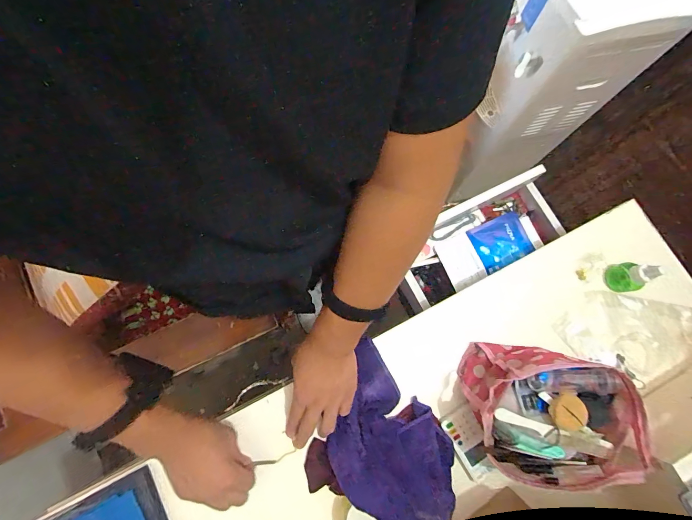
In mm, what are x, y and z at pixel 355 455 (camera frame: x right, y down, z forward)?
(12, 258, 451)

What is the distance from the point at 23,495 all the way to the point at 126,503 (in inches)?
20.00

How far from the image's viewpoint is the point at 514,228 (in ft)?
2.044

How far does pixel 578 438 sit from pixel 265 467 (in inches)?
15.51

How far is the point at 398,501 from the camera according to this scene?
42.9cm

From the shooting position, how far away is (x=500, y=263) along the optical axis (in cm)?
61.4

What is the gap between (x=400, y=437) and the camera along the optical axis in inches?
17.96

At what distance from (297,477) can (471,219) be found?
51.9 centimetres

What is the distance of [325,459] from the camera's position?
46.3 centimetres

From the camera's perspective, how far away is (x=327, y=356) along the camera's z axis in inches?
15.76

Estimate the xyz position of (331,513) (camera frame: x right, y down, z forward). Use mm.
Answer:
(-19, 336, 453)

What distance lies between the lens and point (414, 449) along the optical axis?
452mm

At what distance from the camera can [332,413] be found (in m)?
0.436

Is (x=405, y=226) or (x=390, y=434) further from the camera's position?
(x=390, y=434)

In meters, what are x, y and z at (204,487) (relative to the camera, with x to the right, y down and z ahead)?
(-0.169, 0.271, 0.407)

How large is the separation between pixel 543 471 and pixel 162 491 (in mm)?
490

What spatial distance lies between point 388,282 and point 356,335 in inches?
3.60

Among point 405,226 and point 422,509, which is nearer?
point 405,226

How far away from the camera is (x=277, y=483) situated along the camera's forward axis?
0.465 metres

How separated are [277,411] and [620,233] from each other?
60.7 centimetres

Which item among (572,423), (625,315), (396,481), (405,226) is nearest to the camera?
(405,226)

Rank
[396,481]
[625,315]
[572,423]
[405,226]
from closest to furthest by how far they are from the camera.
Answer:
[405,226]
[572,423]
[396,481]
[625,315]
